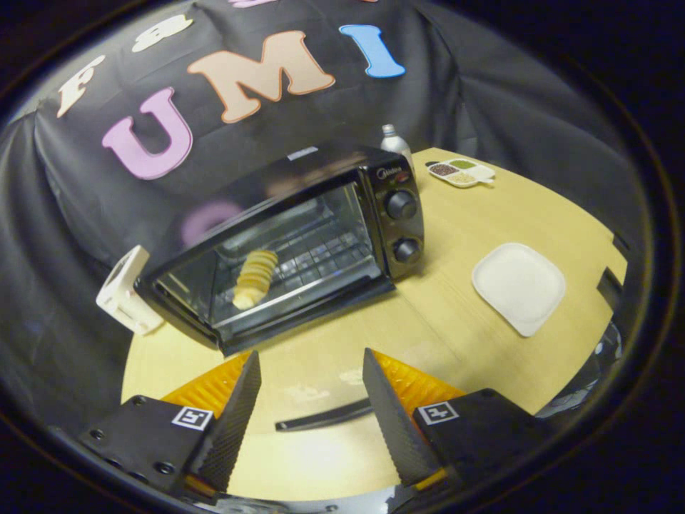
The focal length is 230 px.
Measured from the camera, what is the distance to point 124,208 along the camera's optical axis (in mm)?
505

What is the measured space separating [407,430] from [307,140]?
2.433 feet

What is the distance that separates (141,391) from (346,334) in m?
0.453

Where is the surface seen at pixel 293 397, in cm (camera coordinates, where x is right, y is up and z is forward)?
(-5.5, -19.9, 23.6)

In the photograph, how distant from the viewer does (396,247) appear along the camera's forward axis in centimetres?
28.1

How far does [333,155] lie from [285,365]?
32.2 centimetres

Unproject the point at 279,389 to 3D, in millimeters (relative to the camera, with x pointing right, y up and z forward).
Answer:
(-76, -196, 248)

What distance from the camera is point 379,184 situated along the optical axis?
0.219m

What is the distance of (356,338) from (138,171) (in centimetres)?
79.0

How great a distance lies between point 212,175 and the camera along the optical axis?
0.584m

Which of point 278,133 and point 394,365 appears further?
point 278,133

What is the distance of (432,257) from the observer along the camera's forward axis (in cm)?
35.7

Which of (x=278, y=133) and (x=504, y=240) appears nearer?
(x=504, y=240)

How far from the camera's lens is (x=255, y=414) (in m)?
0.221

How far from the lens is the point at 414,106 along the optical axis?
2.055 ft

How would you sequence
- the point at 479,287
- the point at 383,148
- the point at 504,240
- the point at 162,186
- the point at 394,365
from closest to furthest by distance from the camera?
the point at 394,365 → the point at 479,287 → the point at 504,240 → the point at 383,148 → the point at 162,186

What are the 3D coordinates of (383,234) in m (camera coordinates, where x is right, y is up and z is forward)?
(0.047, 0.029, 0.262)

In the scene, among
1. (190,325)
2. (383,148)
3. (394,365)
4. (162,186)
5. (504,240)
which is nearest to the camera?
(394,365)

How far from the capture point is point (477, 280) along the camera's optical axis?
0.296 meters

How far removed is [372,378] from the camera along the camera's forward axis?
111mm

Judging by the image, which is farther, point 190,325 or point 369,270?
point 369,270

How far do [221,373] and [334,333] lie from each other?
0.214 m

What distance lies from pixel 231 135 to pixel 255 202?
50.4 centimetres
